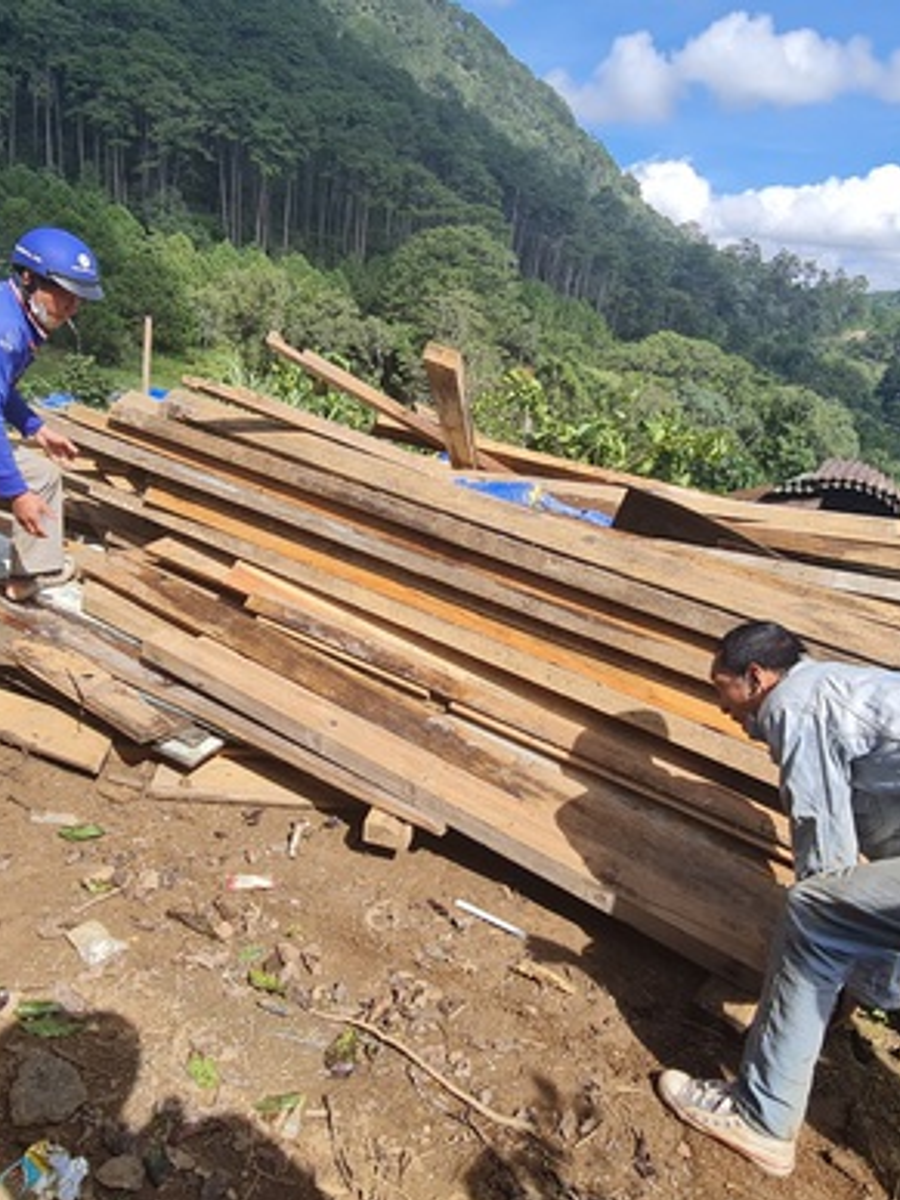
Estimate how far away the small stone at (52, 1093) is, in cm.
258.8
